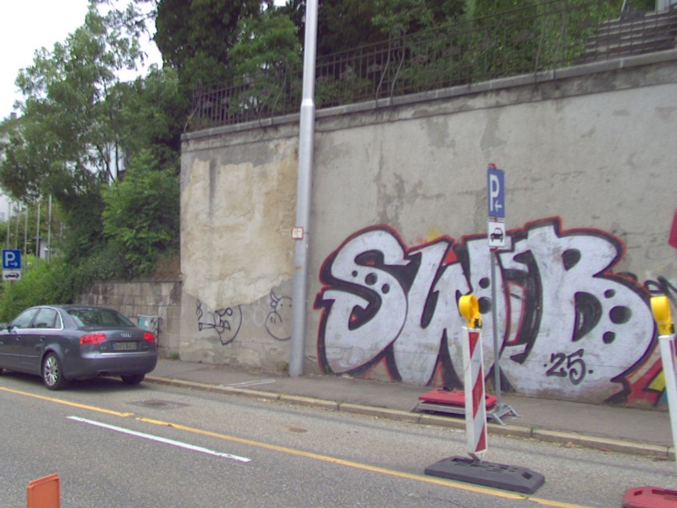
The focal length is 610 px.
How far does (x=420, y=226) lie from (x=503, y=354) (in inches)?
87.6

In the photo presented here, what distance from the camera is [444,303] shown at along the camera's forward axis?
31.5ft

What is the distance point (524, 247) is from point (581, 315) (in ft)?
3.75

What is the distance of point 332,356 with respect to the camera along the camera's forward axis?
34.9ft

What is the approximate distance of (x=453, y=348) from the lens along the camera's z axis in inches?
375

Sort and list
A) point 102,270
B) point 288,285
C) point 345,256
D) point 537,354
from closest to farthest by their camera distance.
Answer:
point 537,354 < point 345,256 < point 288,285 < point 102,270

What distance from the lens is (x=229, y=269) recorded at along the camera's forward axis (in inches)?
478

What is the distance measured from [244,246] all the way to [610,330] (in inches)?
251

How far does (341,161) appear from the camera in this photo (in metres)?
10.7

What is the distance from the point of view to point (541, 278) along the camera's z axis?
8.94m

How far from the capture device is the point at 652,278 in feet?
27.3

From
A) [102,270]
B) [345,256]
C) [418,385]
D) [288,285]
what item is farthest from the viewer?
[102,270]

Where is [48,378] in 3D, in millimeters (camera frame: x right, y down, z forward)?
(-4817, 2006, 9524)

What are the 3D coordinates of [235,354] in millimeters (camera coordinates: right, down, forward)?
(-2038, 1950, 11923)

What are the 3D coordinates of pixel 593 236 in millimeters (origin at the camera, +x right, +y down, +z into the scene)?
(3266, -209, 8616)

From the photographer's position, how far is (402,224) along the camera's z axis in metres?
9.97

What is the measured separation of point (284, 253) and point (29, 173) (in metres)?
9.96

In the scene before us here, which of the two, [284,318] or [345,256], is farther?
[284,318]

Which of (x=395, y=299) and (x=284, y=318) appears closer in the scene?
(x=395, y=299)

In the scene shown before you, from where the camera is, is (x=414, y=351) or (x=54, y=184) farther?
(x=54, y=184)

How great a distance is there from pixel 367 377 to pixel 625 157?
4.78m

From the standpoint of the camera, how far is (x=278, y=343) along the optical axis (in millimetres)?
11331

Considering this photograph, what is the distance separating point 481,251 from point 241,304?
4749 millimetres
